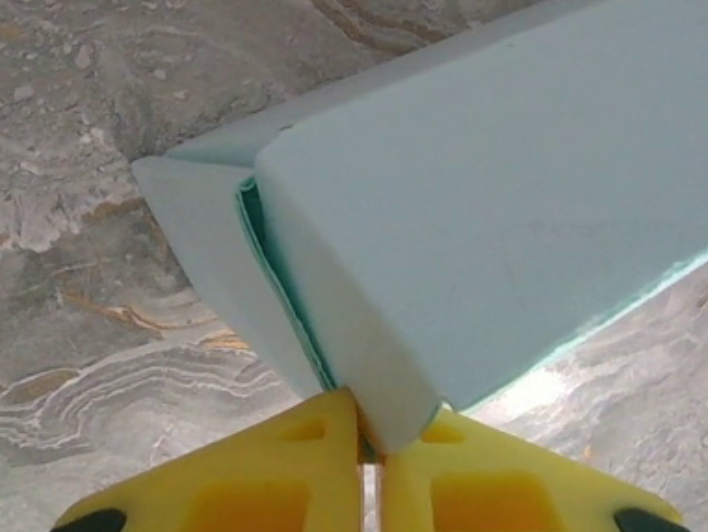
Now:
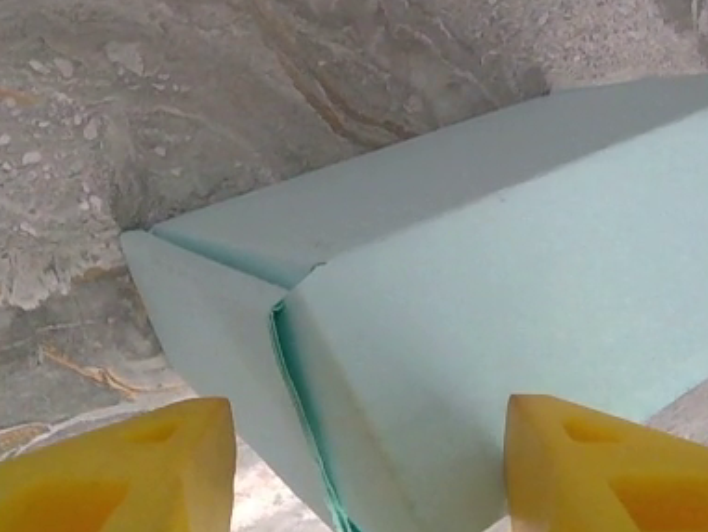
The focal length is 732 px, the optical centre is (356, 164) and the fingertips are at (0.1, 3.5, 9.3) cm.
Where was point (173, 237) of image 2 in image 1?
[173, 154]
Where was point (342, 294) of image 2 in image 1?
[311, 153]
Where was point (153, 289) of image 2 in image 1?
[164, 214]
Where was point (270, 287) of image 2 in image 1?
[233, 169]
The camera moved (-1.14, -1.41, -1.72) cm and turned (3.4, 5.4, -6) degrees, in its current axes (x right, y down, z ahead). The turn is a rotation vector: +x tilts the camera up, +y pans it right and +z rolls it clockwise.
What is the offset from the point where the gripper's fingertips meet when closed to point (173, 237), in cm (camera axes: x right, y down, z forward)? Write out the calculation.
In image 1: (173, 154)
Lens distortion: small
Corrected for the turn = (173, 154) rotated by (-3.4, -5.4, 6) degrees = (98, 174)
Parallax in x = 98 − 173 = -75 px
Pixels from centre = 98 − 356 = -258 px
Depth = (focal length × move right − pixels from centre × move ahead) / parallax = (732 × (-1.14) − (-258) × (-1.72)) / (-75) = (-834.48 − 443.76) / (-75) = -1278.24 / (-75) = 17.0 cm
Right of the camera = (x − centre x) × depth / focal length = (173 − 356) × 17.0 / 732 = -4.2 cm
Down from the camera = (y − centre y) × depth / focal length = (237 − 164) × 17.0 / 732 = 1.7 cm
From the fingertips = (right, down, depth) − fingertips = (-4.2, 1.7, 17.0) − (0.1, 3.5, 9.3) = (-4.3, -1.8, 7.7) cm
Is that point where the fingertips would close? no
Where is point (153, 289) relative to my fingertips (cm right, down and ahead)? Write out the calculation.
In image 1: (164, 214)
Lens distortion: small
Corrected for the turn = (164, 214) rotated by (-3.4, -5.4, 6) degrees = (80, 235)
Parallax in x = 80 − 153 = -73 px
Pixels from centre = 80 − 356 = -276 px
Depth = (focal length × move right − pixels from centre × move ahead) / parallax = (732 × (-1.14) − (-276) × (-1.72)) / (-73) = (-834.48 − 474.72) / (-73) = -1309.2 / (-73) = 17.9 cm
Right of the camera = (x − centre x) × depth / focal length = (153 − 356) × 17.9 / 732 = -5.0 cm
Down from the camera = (y − centre y) × depth / focal length = (289 − 164) × 17.9 / 732 = 3.1 cm
From the fingertips = (right, down, depth) − fingertips = (-5.0, 3.1, 17.9) − (0.1, 3.5, 9.3) = (-5.1, -0.4, 8.6) cm
Is that point where the fingertips would close? no
